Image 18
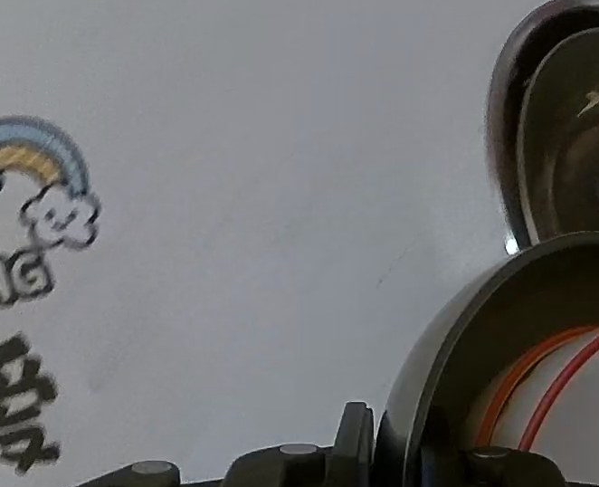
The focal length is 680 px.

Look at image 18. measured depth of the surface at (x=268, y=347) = 21.3 cm
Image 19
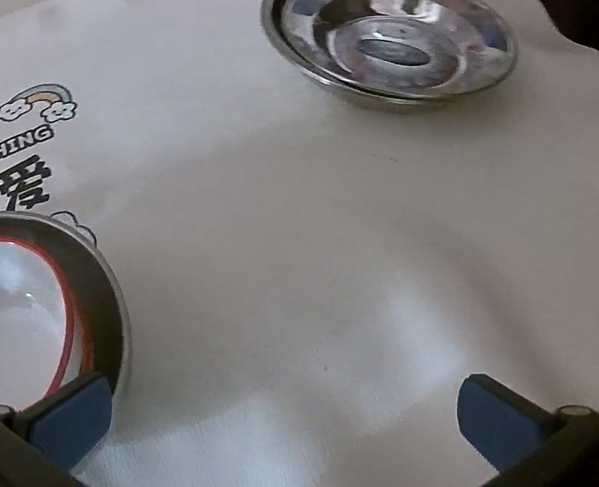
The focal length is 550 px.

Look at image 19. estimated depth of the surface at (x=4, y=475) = 6.4 cm
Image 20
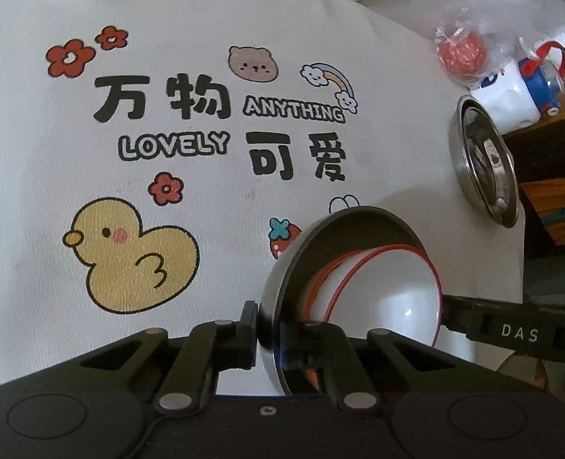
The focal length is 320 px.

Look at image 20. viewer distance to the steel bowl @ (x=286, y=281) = 13.5 cm
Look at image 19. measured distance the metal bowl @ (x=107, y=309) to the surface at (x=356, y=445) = 11.7 cm
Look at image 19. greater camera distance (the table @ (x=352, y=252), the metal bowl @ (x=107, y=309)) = The table
